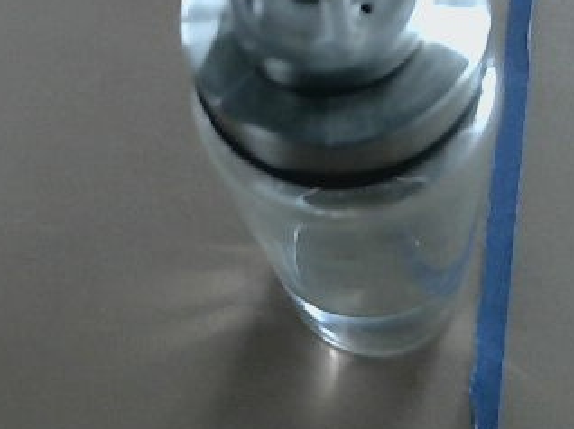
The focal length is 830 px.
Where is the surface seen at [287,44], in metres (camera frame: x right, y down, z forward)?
(0.000, -0.026, 0.128)

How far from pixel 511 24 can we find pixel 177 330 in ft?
0.549

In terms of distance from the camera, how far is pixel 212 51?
0.448ft

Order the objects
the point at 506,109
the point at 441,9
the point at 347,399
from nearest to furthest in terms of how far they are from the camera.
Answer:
the point at 441,9
the point at 347,399
the point at 506,109

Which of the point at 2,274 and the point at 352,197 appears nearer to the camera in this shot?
the point at 352,197

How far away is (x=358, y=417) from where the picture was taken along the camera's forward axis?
278 mm

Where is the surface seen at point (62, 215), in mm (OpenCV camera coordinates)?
(-84, 0, 312)

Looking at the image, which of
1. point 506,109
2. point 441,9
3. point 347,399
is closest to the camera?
point 441,9

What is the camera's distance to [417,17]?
128 millimetres

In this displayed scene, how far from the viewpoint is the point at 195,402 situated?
0.286 meters

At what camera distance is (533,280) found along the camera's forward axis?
0.931 feet

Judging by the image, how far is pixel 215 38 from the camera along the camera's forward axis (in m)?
0.137

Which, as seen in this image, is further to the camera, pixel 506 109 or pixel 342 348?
pixel 506 109

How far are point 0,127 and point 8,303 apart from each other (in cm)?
7.1

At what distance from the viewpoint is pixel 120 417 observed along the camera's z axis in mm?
288

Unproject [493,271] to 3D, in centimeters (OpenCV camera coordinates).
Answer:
(7.0, 1.9, 28.6)

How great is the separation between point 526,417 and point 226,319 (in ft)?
0.337

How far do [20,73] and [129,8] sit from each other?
51mm

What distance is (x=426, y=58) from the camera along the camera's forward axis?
13.1 cm

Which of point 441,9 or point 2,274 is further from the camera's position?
point 2,274

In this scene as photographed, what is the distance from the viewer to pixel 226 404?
0.285m

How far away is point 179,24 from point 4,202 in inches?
3.85

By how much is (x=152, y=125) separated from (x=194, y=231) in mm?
46
